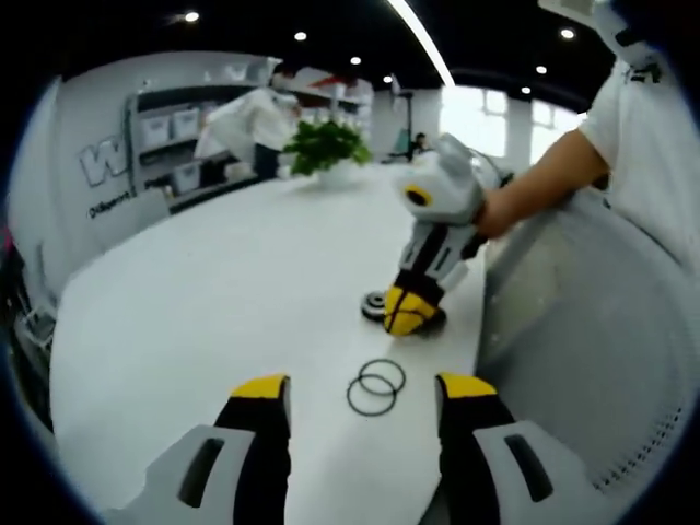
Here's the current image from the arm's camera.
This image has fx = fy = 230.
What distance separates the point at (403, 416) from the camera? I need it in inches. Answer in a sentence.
The point at (403, 416) has a depth from the camera of 6.6 in.
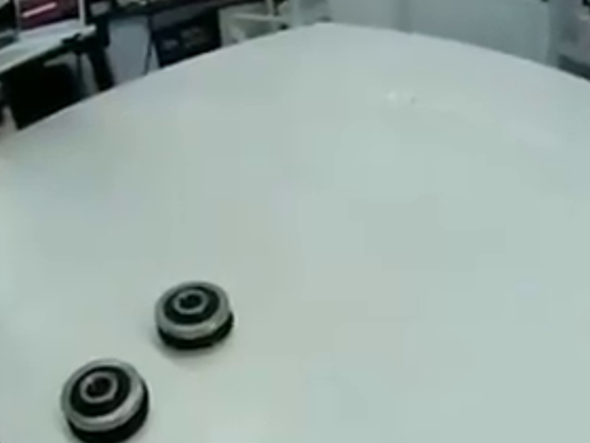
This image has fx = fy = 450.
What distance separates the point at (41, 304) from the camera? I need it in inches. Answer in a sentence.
The point at (41, 304) has a depth from the camera of 10.2 in.
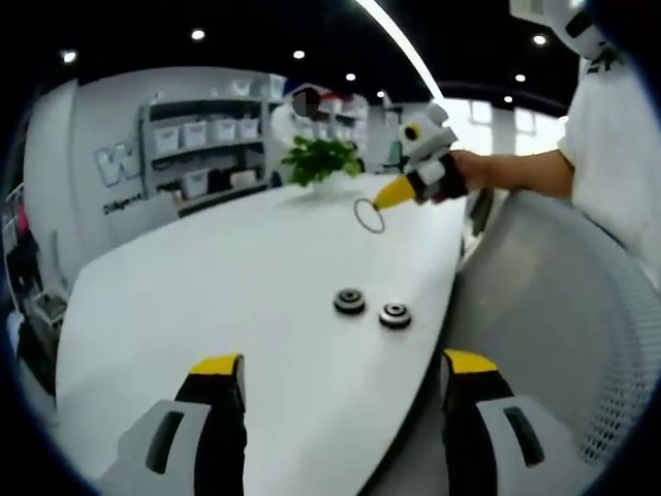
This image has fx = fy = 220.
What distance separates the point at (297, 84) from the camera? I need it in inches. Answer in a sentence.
The point at (297, 84) has a depth from the camera of 109.6 in.
